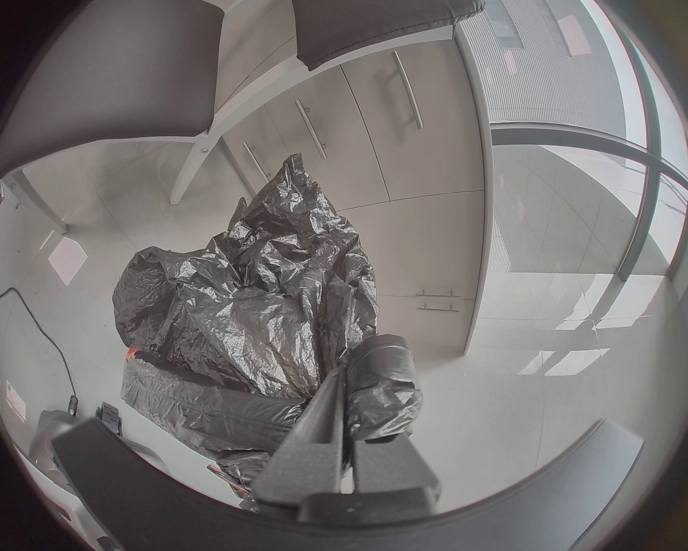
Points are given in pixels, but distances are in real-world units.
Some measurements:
What is the Euclidean distance between pixel (462, 404) and pixel (461, 223)?
=> My estimate is 74.4 cm.
How long would a straight line from pixel (485, 254) to pixel (492, 208) be?
=> Roughly 13.5 cm in a straight line.
Is the gap between the camera and pixel (492, 208) smaller than 51 cm?
=> yes
